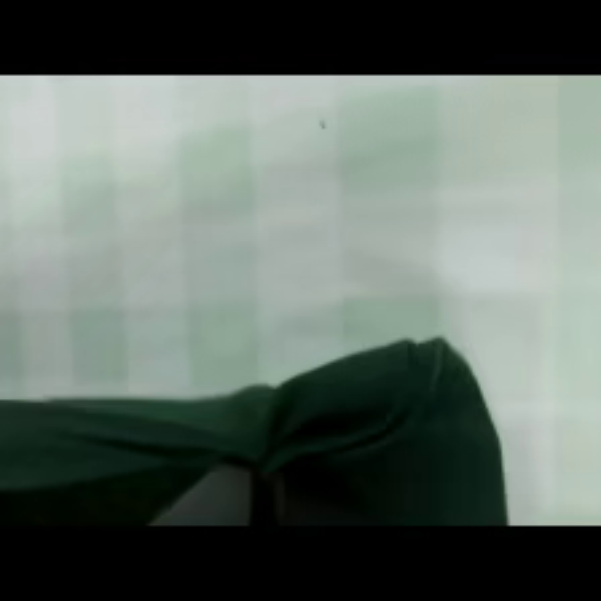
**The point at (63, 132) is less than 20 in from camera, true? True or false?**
true

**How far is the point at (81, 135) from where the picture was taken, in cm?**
About 31.9 cm.

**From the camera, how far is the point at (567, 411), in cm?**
Looks like 21.6 cm.

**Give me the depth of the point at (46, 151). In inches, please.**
13.1 in.

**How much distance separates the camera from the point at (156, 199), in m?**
About 0.299 m from the camera.

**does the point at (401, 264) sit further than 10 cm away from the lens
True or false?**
true

